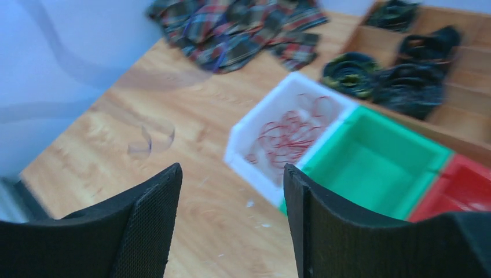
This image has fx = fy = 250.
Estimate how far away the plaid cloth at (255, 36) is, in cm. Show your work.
Actual size: about 38.6 cm
Endpoints: (164, 36), (318, 36)
Apparent size = 318 - 164 = 154 px
Depth = focal length * actual size / apparent size = 250 * 38.6 / 154 = 62.7 cm
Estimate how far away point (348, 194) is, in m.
0.36
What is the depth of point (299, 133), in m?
0.43
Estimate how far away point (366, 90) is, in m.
0.39
